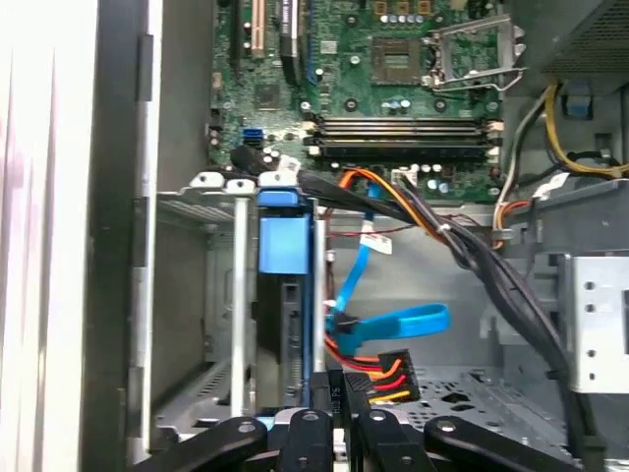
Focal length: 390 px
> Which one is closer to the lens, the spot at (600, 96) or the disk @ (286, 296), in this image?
The disk @ (286, 296)
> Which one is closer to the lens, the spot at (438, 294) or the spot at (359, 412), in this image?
The spot at (359, 412)
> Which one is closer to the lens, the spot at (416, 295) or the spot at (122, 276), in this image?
The spot at (122, 276)
